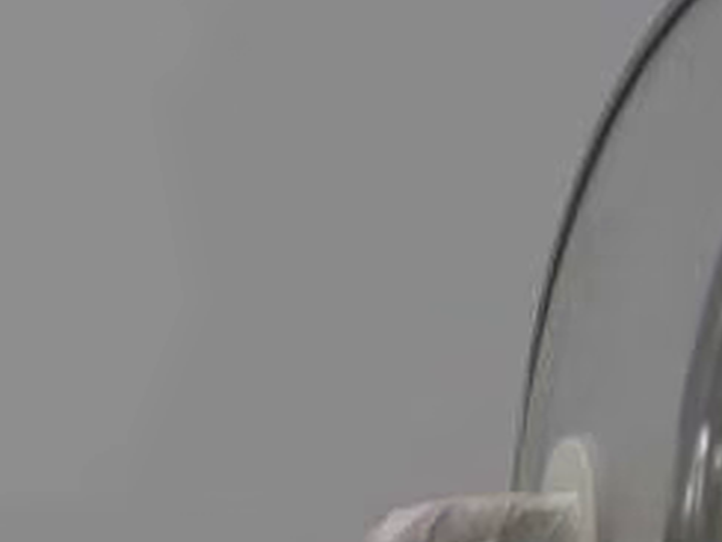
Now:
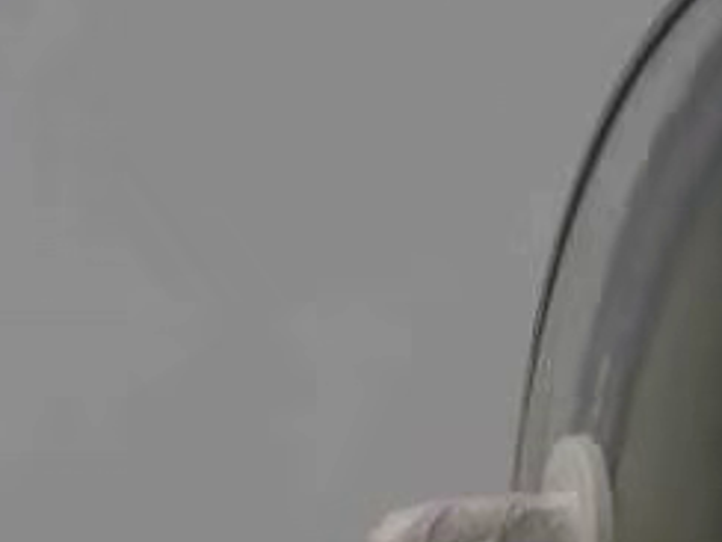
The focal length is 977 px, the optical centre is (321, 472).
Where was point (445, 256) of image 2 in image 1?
[549, 259]
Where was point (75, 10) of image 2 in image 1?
[215, 36]
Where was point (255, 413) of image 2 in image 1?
[371, 400]
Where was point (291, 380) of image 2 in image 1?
[404, 371]
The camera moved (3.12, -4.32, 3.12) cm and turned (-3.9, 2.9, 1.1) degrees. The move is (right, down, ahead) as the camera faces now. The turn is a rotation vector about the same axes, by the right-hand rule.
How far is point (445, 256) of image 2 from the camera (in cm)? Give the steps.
In image 1: (549, 259)
Lens distortion: small
Without the rotation = (549, 259) rotated by (3.9, -2.9, -1.1) degrees = (496, 187)
Disparity in y = 187 - 256 = -69 px
Pixels from centre = 187 - 472 = -285 px
Depth = (focal length · move down - pixels from centre · move ahead) / disparity = (977 · (-4.32) - (-285) · 3.12) / (-69) = (-4220.64 - (-889.2)) / (-69) = -3331.44 / (-69) = 48.3 cm
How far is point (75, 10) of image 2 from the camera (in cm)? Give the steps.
In image 1: (215, 36)
Lens distortion: small
Without the rotation = (215, 36) rotated by (3.9, -2.9, -1.1) degrees = (151, -47)
Disparity in x = 151 - 75 = 76 px
Pixels from centre = 151 - 321 = -170 px
Depth = (focal length · move right - pixels from centre · move ahead) / disparity = (977 · 3.12 - (-170) · 3.12) / 76 = (3048.24 - (-530.4)) / 76 = 3578.64 / 76 = 47.1 cm
